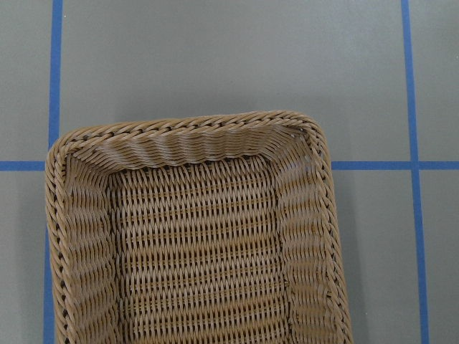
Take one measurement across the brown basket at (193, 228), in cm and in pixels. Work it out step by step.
Physical size: about 24.7 cm
Edges: (50, 247), (337, 224)
Size in pixels = sqrt((337 - 50)^2 + (247 - 224)^2) = 288 px
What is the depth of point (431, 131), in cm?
40.0
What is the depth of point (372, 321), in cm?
36.9
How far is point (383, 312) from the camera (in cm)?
37.2
